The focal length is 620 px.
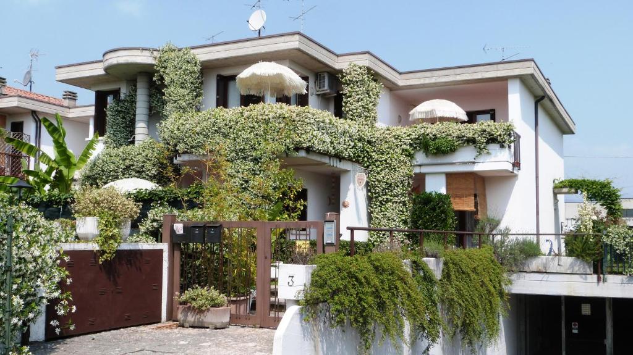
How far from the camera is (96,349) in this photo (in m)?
9.46

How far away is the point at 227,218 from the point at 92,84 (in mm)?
13928

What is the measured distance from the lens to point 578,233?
1802 cm

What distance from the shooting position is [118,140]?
23.5 meters

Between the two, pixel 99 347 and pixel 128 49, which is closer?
pixel 99 347

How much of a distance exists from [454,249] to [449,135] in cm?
685

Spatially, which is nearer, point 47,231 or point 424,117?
point 47,231

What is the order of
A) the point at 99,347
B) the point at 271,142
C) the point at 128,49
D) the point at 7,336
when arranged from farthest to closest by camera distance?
1. the point at 128,49
2. the point at 271,142
3. the point at 99,347
4. the point at 7,336

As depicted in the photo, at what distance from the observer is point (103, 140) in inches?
934

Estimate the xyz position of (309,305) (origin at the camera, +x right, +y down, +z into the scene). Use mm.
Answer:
(-108, 1939, 9453)

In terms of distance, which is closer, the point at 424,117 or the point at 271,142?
the point at 271,142

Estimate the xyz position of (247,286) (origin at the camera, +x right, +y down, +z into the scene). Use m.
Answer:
(-1.31, 2.07, 11.85)

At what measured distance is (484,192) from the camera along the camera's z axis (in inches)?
879

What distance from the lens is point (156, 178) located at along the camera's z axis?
21.1 m

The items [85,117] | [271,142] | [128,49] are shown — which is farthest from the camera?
[85,117]

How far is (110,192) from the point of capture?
11.8 m

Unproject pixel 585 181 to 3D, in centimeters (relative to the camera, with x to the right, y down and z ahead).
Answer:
(1058, 15, 2452)

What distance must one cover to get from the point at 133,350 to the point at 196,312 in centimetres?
206

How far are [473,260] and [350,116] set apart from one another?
8141mm

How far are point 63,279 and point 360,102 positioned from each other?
13305 mm

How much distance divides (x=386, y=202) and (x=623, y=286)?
748 cm

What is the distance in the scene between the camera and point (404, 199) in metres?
20.9

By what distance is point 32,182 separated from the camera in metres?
19.9
